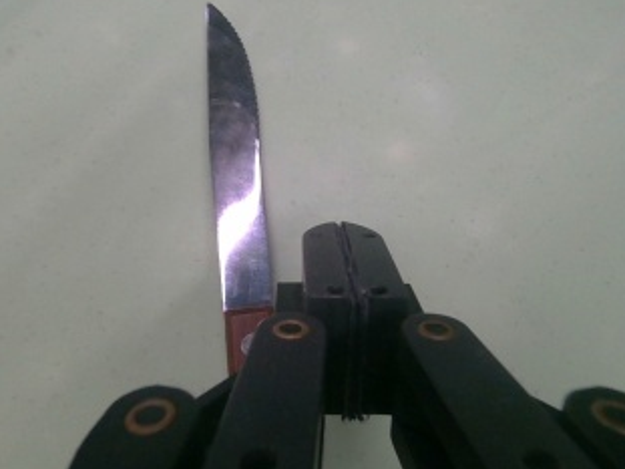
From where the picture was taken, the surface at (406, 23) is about 6 inches away.
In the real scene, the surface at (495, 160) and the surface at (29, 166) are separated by 6 inches, point to point.
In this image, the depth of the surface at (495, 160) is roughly 6 inches.
